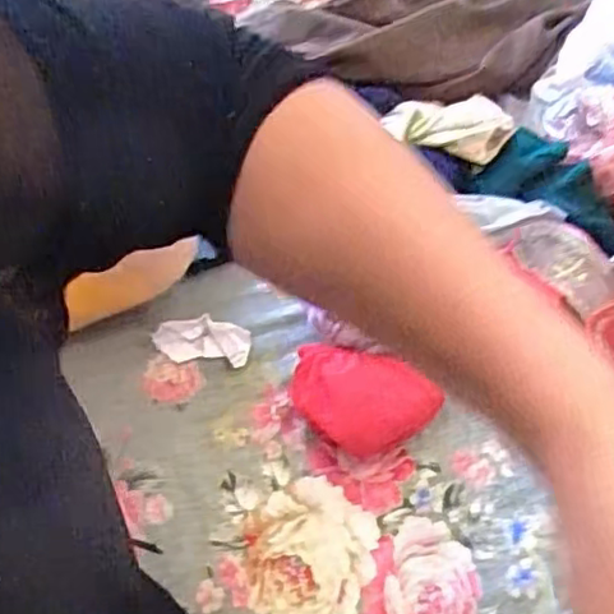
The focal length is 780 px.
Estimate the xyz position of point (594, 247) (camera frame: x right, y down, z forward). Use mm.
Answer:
(230, -48, 619)

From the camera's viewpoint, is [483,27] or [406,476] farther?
[483,27]

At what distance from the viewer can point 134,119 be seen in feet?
1.133

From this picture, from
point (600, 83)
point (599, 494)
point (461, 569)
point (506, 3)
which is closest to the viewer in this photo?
point (599, 494)

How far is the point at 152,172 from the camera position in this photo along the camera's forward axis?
0.378 meters

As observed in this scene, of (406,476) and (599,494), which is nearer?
(599,494)

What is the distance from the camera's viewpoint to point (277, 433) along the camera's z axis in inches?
23.12

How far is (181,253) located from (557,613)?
0.352 meters

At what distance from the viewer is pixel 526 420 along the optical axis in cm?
24.4

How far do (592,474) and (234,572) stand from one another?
0.368 meters

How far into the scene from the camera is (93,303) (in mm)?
601

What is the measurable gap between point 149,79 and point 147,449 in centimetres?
34.0

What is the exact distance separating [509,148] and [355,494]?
13.25 inches

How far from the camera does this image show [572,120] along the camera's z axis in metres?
0.686

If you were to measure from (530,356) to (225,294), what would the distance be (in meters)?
0.440

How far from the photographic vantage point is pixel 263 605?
1.730ft

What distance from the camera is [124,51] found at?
30.4 cm

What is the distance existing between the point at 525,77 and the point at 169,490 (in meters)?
0.496

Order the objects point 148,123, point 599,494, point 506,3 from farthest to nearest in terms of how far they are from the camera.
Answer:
point 506,3 > point 148,123 > point 599,494

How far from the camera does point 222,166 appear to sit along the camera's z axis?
0.384 meters

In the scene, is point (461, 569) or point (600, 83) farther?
point (600, 83)

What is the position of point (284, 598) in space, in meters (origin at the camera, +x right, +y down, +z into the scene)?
(-0.016, 0.198, 0.528)

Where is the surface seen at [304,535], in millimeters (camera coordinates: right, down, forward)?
(-2, 160, 543)
